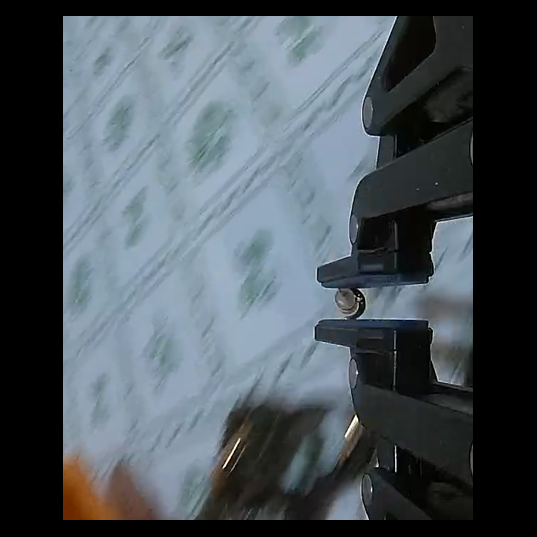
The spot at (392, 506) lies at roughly 8 centimeters from the camera.
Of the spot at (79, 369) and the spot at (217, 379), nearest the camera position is the spot at (217, 379).
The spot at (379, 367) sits 9 centimeters from the camera.
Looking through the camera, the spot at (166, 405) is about 30 centimeters away.
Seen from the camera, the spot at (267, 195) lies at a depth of 27 centimeters.
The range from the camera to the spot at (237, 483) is 21 centimeters.
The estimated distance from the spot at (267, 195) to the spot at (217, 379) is 10 centimeters.
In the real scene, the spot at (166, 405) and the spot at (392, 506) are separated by 24 centimeters, point to point.
